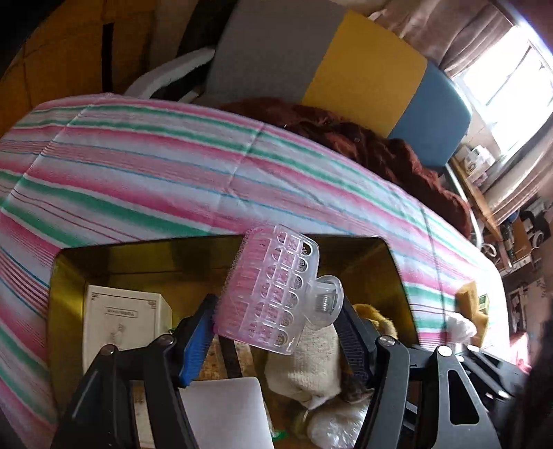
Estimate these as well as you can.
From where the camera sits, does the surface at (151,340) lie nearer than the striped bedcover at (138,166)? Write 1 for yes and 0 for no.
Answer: 1
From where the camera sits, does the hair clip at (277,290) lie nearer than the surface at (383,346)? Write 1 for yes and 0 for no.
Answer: 0
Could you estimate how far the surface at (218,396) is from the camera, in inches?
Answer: In this image, the depth of the surface at (218,396) is roughly 3.8 inches.
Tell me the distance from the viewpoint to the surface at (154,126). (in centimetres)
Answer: Measured from the camera, the surface at (154,126) is 22.9 centimetres away.
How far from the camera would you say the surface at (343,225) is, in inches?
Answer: The z-distance from the camera to the surface at (343,225) is 9.6 inches.
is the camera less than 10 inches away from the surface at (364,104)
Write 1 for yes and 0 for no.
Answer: 0
